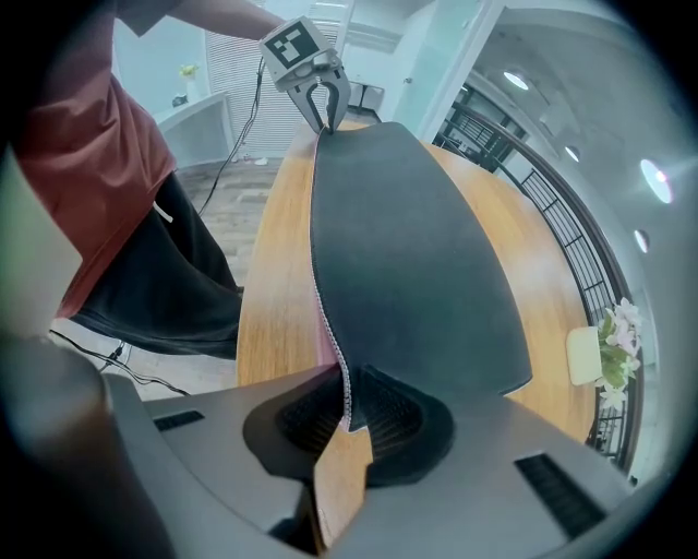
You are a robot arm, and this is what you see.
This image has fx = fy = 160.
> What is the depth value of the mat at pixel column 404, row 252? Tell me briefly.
155 mm or so.
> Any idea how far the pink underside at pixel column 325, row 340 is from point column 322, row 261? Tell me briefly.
Estimated: 65 mm.
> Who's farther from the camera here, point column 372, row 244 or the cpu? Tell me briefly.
I can't spot any cpu.
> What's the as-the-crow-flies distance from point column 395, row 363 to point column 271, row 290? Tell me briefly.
That's roughly 118 mm.
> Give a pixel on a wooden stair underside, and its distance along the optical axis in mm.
I can't spot any wooden stair underside.
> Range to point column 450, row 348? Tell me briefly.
133 mm or so.
